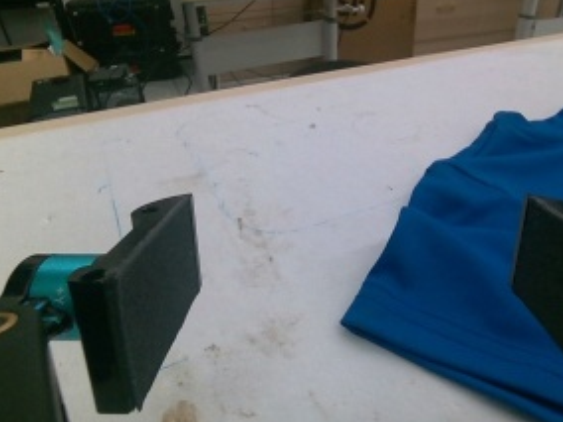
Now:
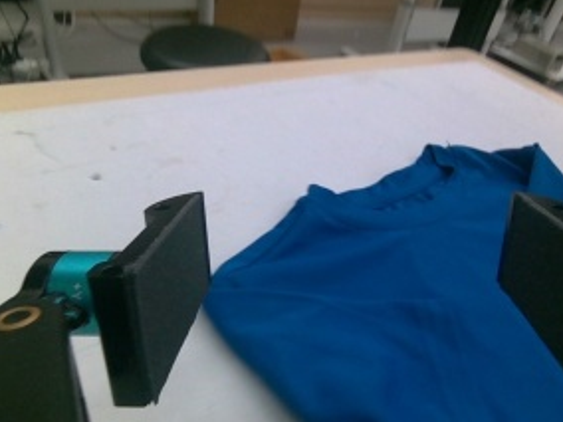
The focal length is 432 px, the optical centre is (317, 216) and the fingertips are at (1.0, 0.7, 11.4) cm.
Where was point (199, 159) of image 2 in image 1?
[388, 111]
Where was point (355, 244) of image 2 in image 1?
[551, 150]
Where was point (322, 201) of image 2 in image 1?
[511, 120]
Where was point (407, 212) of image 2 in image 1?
out of view
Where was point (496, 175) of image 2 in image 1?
out of view
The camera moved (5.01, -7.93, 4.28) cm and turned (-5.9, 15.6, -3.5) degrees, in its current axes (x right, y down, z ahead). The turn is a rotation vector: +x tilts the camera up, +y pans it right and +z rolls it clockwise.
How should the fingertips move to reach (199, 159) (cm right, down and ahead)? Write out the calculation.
Same point in image 1: (388, 111)
Lens distortion: small
Without the rotation = (388, 111) rotated by (5.9, -15.6, 3.5) degrees = (278, 65)
Disparity in y = 65 - 159 = -94 px
Pixels from centre = 65 - 216 = -151 px
Depth = (focal length · move down - pixels from centre · move ahead) / disparity = (432 · (-7.93) - (-151) · 4.28) / (-94) = (-3425.76 - (-646.28)) / (-94) = -2779.48 / (-94) = 29.6 cm
Right of the camera = (x - centre x) · depth / focal length = (199 - 317) · 29.6 / 432 = -8.1 cm
Down from the camera = (y - centre y) · depth / focal length = (159 - 216) · 29.6 / 432 = -3.9 cm
From the fingertips = (right, down, depth) - fingertips = (-8.1, -3.9, 29.6) - (1.0, 0.7, 11.4) = (-9.1, -4.6, 18.2) cm
Between the fingers? no
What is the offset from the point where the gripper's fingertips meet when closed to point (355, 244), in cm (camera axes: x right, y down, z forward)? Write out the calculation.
Same point in image 1: (551, 150)
Lens distortion: small
Without the rotation = (551, 150) rotated by (5.9, -15.6, 3.5) degrees = (423, 122)
Disparity in y = 122 - 244 = -122 px
Pixels from centre = 122 - 216 = -94 px
Depth = (focal length · move down - pixels from centre · move ahead) / disparity = (432 · (-7.93) - (-94) · 4.28) / (-122) = (-3425.76 - (-402.32)) / (-122) = -3023.44 / (-122) = 24.8 cm
Right of the camera = (x - centre x) · depth / focal length = (355 - 317) · 24.8 / 432 = 2.2 cm
Down from the camera = (y - centre y) · depth / focal length = (244 - 216) · 24.8 / 432 = 1.6 cm
From the fingertips = (right, down, depth) - fingertips = (2.2, 1.6, 24.8) - (1.0, 0.7, 11.4) = (1.2, 0.9, 13.4) cm
Between the fingers? no
